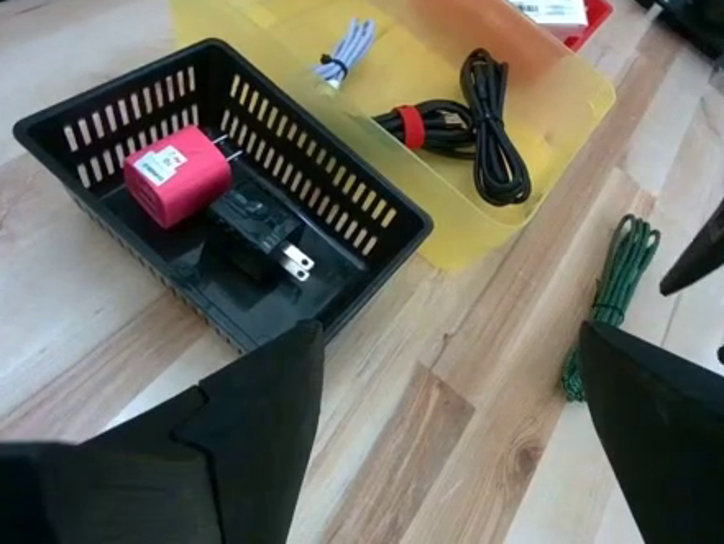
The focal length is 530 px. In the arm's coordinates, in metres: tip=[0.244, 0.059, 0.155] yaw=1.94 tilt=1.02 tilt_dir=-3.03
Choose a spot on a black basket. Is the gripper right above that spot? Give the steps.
Black basket: pixel (201, 89)
Where the gripper would land: (288, 496)
Gap right in the picture ≈ -0.081 m
Gap up in the picture ≈ 0.191 m
Picture right, in the arm's axes = (cos(yaw), sin(yaw)) = (cos(1.94), sin(1.94)) = (-0.361, 0.933)
Picture up, in the arm's axes = (-sin(yaw), cos(yaw)) = (-0.933, -0.361)
Move = gap right * picture right + gap up * picture up = -0.081 * (-0.361, 0.933) + 0.191 * (-0.933, -0.361) = (-0.149, -0.145) m
Goal = tip + move = (0.244, 0.059) + (-0.149, -0.145) = (0.095, -0.086) m
Length of the move = sqrt((-0.149)^2 + (-0.145)^2) = 0.208 m
Lined up (within 0.02 m)? 0.208 >= 0.02, so no
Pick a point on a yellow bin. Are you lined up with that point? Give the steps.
Yellow bin: pixel (266, 0)
Where the gripper would land: (288, 496)
Gap right in the picture ≈ -0.063 m
Gap up in the picture ≈ 0.327 m
Picture right, in the arm's axes = (cos(yaw), sin(yaw)) = (cos(1.94), sin(1.94)) = (-0.361, 0.933)
Picture up, in the arm's axes = (-sin(yaw), cos(yaw)) = (-0.933, -0.361)
Move = gap right * picture right + gap up * picture up = -0.063 * (-0.361, 0.933) + 0.327 * (-0.933, -0.361) = (-0.282, -0.177) m
Goal = tip + move = (0.244, 0.059) + (-0.282, -0.177) = (-0.038, -0.118) m
Length of the move = sqrt((-0.282)^2 + (-0.177)^2) = 0.333 m
Lined up (within 0.02 m)? 0.333 >= 0.02, so no
